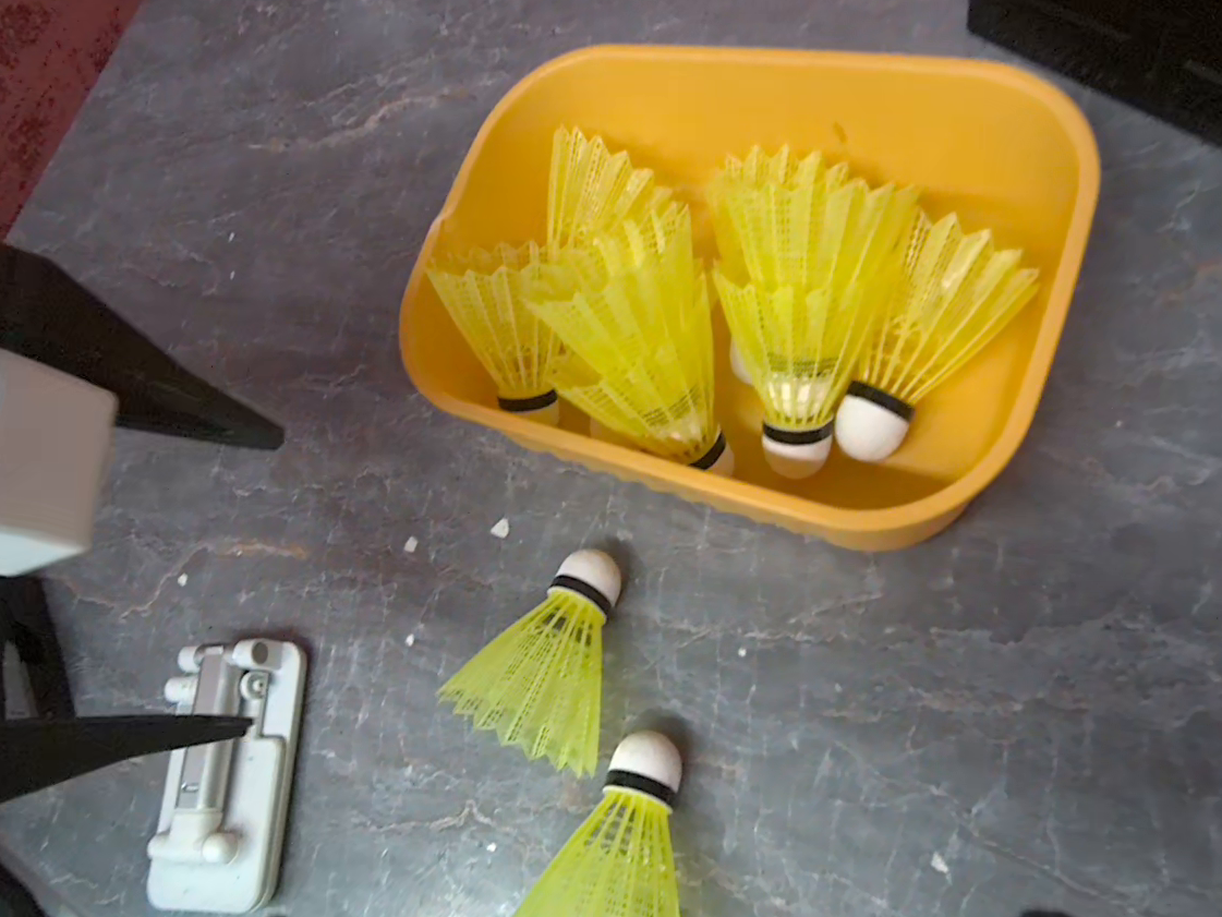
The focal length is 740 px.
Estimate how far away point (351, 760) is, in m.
0.333
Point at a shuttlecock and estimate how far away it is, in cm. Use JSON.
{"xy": [970, 289], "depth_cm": 24.8}
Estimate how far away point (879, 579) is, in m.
0.281
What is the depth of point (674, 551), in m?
0.311
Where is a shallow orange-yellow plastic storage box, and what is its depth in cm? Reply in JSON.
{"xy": [970, 130], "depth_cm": 26.8}
